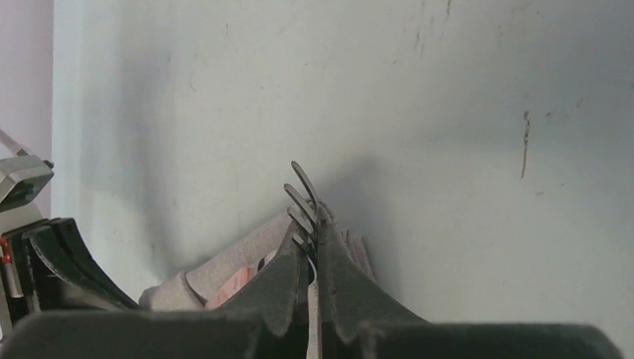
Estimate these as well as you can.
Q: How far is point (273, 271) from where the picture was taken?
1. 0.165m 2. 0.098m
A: 2
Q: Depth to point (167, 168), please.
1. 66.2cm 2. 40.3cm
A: 2
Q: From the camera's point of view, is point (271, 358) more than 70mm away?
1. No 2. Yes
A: 1
